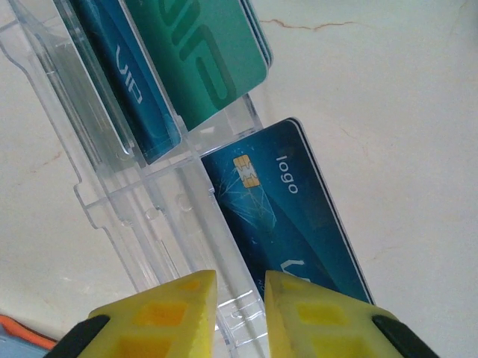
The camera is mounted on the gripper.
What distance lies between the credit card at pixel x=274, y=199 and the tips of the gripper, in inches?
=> approx 1.1 inches
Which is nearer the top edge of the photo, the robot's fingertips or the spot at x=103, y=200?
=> the spot at x=103, y=200
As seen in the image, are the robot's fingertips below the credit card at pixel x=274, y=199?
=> yes
